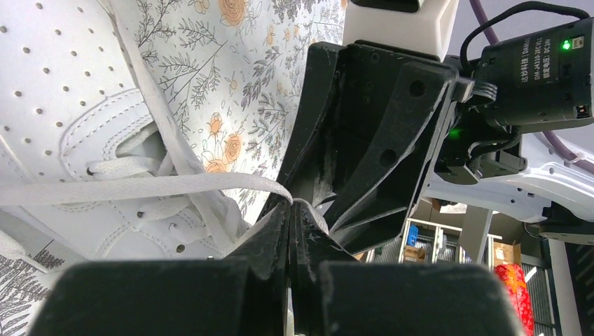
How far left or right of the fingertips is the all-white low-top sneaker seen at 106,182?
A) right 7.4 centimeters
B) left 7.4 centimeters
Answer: B
